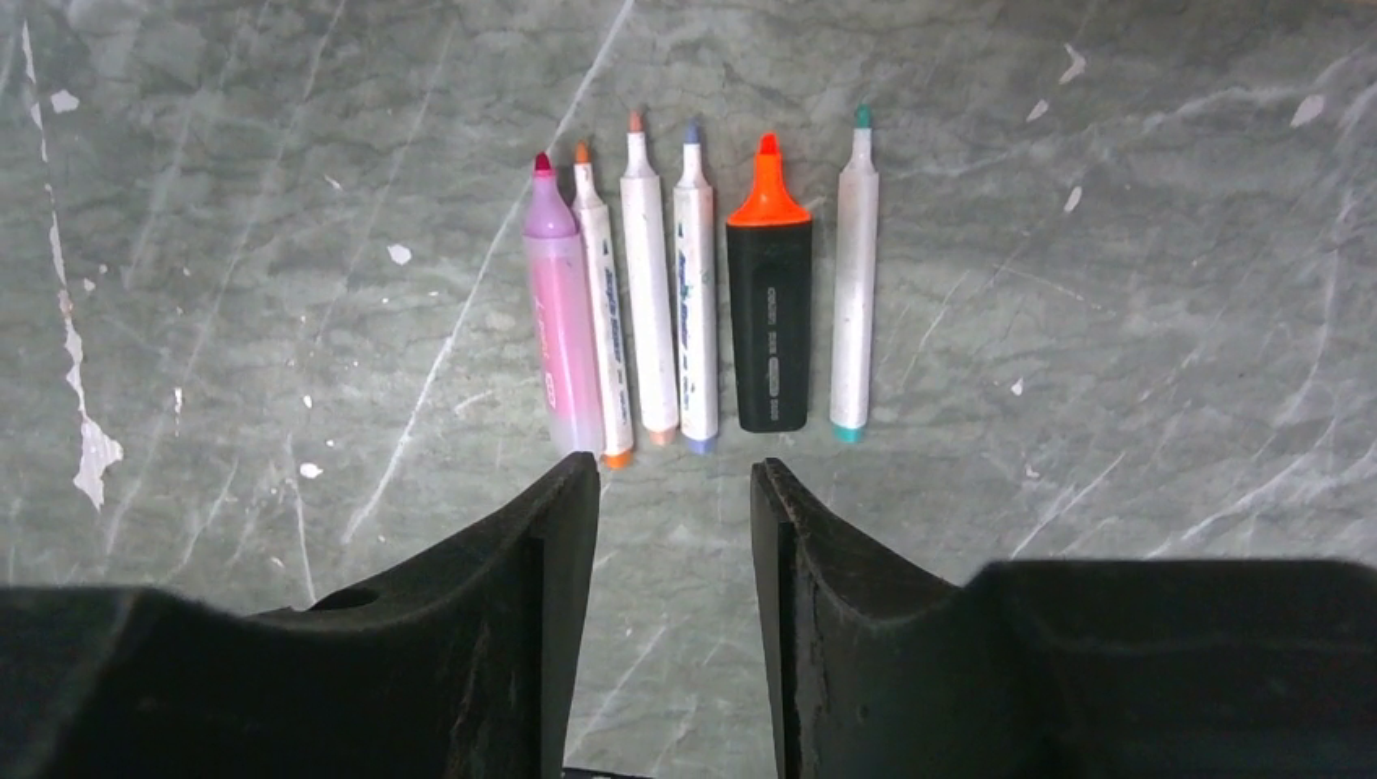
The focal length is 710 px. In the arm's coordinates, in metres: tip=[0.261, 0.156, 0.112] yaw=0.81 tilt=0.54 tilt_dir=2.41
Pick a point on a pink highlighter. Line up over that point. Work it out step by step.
Pink highlighter: at (557, 263)
Spot straight below the gripper: (690, 350)
Offset right in the image ~ -0.041 m
Offset up in the image ~ 0.031 m
Image right, in the arm's axes = (cos(yaw), sin(yaw)) = (cos(0.81), sin(0.81)) = (0.689, 0.724)
Image up, in the arm's axes = (-sin(yaw), cos(yaw)) = (-0.724, 0.689)
Move = offset right * image right + offset up * image up = -0.041 * (0.689, 0.724) + 0.031 * (-0.724, 0.689) = (-0.051, -0.008) m
Target = tip + move = (0.261, 0.156) + (-0.051, -0.008) = (0.210, 0.148) m
Length of the move = sqrt((-0.051)**2 + (-0.008)**2) = 0.052 m
Already lined up (within 0.02 m)? 0.052 >= 0.02, so no
